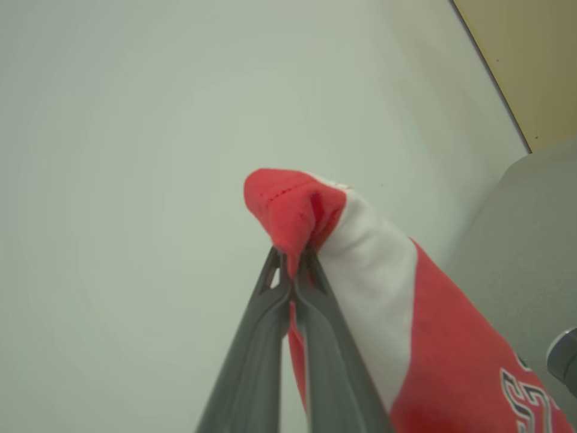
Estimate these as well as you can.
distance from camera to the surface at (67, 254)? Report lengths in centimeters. roughly 40.2 centimeters
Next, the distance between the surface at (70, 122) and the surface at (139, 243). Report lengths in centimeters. roughly 20.1 centimeters
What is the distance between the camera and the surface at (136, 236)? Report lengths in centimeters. roughly 45.8 centimeters
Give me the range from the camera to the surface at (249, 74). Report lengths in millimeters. roughly 608 millimeters
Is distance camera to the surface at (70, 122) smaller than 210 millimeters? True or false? false
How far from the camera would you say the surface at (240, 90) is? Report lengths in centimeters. roughly 59.4 centimeters
